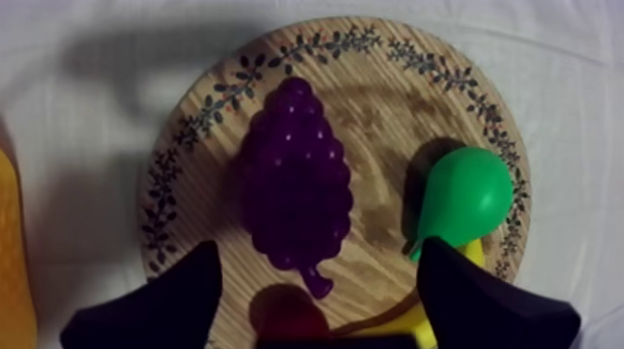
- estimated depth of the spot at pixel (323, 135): 0.213 m.
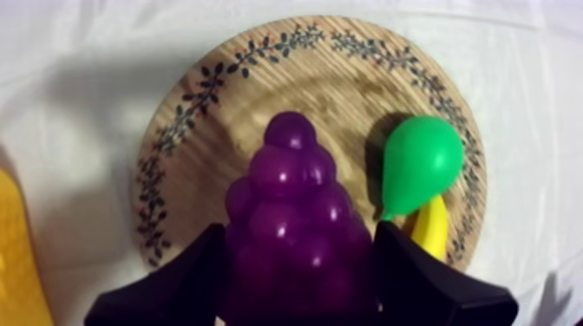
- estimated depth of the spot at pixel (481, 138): 0.313 m.
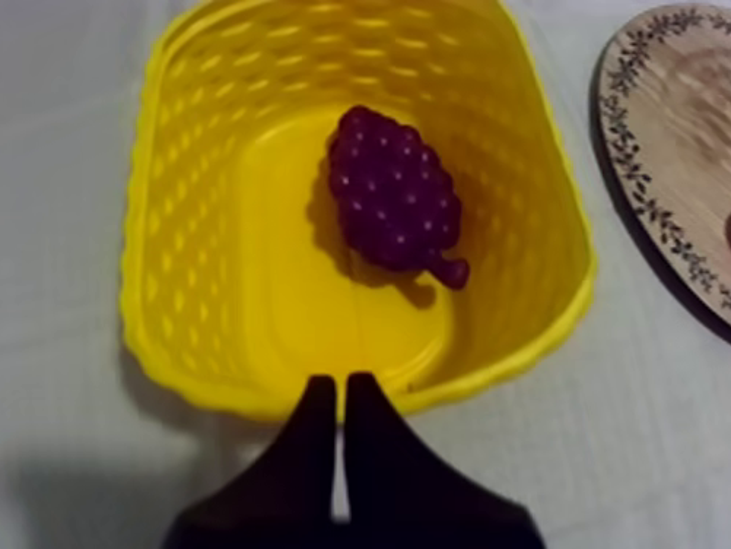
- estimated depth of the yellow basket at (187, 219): 0.290 m.
